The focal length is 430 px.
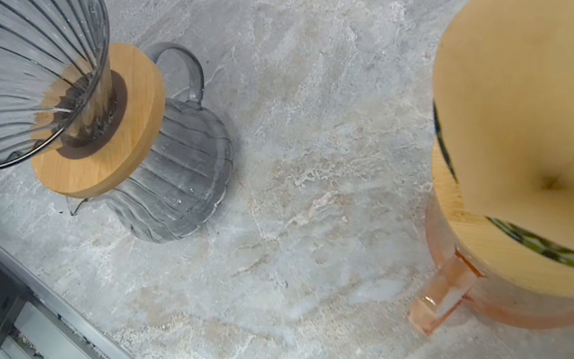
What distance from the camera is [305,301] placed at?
0.994 feet

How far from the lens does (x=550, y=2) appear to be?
5.58 inches

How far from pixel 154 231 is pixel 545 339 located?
0.270 m

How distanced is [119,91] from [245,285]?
0.154m

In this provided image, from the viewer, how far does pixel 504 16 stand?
5.57 inches

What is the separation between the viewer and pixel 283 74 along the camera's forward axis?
0.367 meters

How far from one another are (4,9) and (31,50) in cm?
2.4

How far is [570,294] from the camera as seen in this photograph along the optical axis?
165mm

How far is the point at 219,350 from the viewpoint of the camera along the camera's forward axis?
0.315 m

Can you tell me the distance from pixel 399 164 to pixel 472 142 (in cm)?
17.9

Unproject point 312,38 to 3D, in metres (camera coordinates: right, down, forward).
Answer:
(0.021, -0.115, 0.368)

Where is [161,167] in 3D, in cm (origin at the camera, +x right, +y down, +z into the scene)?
(-9.0, -0.9, 31.1)

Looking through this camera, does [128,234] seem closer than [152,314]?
No

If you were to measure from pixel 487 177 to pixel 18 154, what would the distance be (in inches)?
8.60

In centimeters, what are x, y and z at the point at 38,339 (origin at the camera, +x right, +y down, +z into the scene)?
(-20.9, 12.5, 37.3)

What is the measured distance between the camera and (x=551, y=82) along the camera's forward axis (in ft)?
0.518

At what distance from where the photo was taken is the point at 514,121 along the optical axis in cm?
16.3

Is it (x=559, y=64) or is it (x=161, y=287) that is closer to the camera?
(x=559, y=64)

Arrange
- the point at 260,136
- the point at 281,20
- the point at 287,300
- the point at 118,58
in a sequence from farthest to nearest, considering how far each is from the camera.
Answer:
the point at 281,20 > the point at 260,136 > the point at 287,300 > the point at 118,58

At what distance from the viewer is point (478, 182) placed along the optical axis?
0.122 metres

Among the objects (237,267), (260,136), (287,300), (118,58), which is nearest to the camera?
(118,58)

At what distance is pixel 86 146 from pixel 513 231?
239 mm
